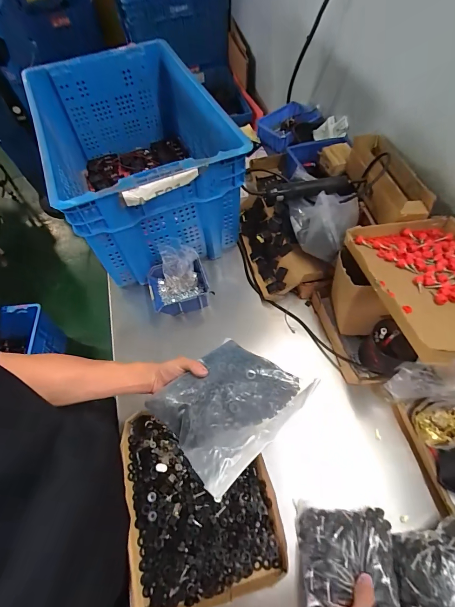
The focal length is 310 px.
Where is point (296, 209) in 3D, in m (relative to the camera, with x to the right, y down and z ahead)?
(0.168, -0.228, 0.750)

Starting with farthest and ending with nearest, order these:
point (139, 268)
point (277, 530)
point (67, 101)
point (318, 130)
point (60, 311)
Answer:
point (60, 311), point (318, 130), point (67, 101), point (139, 268), point (277, 530)

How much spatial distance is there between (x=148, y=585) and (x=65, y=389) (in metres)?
0.34

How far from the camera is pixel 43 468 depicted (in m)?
0.34

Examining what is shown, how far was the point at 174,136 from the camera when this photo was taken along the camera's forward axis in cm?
104.1

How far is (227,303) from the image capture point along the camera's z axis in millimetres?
1016

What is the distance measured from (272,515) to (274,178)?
0.86 meters

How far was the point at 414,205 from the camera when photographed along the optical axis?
0.67m

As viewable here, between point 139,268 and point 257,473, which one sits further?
point 139,268

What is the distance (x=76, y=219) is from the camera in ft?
1.94

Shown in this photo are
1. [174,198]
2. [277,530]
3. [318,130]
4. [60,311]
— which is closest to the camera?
[277,530]

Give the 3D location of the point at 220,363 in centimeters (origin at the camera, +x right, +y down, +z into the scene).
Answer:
(-1.1, 10.0, 51.5)

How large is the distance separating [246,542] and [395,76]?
1.19 meters

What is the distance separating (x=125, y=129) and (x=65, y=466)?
0.99m

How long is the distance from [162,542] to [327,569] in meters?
0.27

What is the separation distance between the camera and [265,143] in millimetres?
1113

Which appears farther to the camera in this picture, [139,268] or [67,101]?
[67,101]

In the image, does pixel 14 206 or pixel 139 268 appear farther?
pixel 14 206

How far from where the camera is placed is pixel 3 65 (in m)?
1.40

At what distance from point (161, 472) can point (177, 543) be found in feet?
0.37

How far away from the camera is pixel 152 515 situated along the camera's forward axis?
54.1cm

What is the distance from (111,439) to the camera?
0.54m

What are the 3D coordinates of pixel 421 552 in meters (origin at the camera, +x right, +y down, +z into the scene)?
(0.308, 0.395, 0.489)
